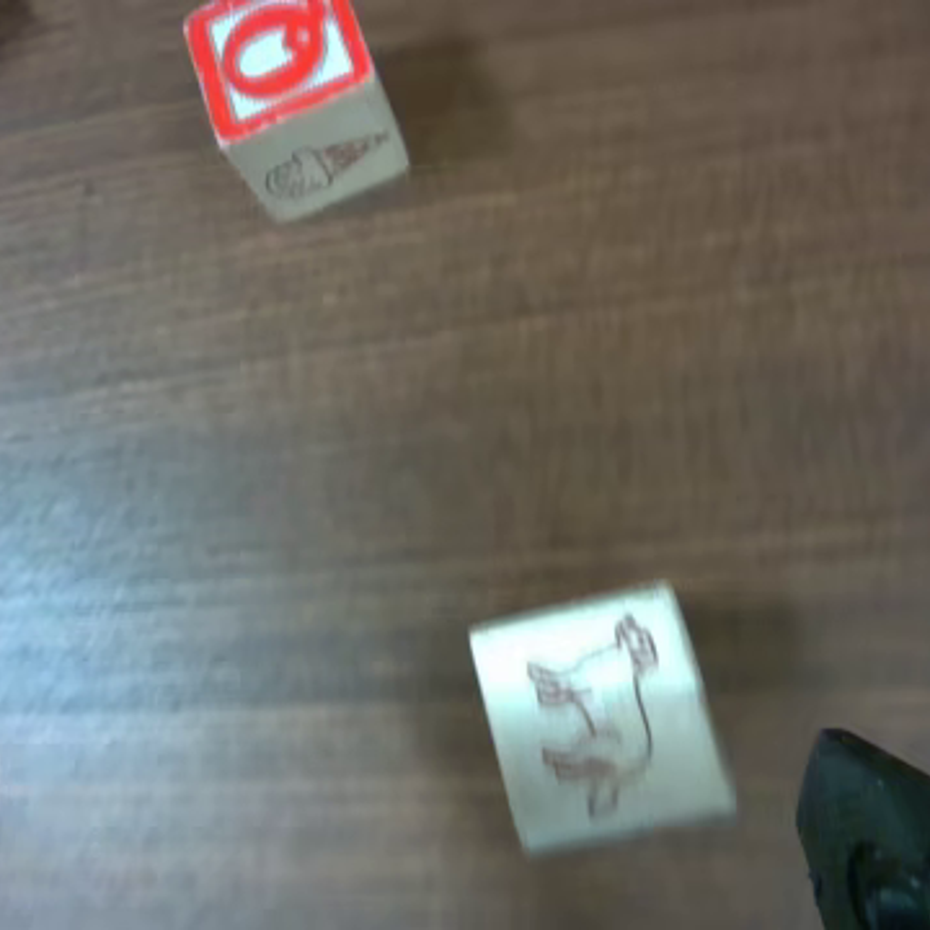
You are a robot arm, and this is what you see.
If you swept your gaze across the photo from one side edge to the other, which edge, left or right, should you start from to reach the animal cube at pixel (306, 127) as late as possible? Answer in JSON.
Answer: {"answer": "right"}
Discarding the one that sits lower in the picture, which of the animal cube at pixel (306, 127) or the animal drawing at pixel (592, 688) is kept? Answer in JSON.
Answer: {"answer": "the animal cube"}
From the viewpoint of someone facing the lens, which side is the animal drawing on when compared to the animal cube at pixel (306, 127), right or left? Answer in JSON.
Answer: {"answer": "left"}
